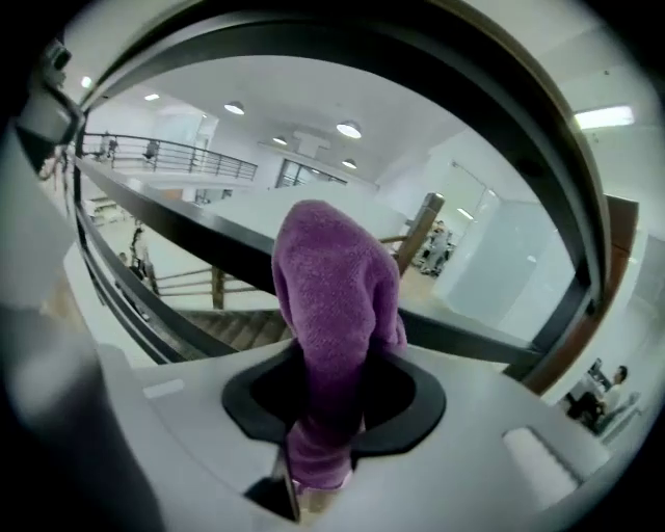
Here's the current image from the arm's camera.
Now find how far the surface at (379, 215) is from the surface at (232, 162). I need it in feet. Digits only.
21.8

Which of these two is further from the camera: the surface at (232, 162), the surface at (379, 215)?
surface at (232, 162)

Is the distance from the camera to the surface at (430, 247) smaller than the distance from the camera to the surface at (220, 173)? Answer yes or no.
Yes.

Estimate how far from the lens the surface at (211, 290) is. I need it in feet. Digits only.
6.3

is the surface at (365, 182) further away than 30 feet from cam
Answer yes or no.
No.

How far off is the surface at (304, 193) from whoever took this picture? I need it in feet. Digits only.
4.8

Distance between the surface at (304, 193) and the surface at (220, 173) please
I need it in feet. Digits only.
19.1

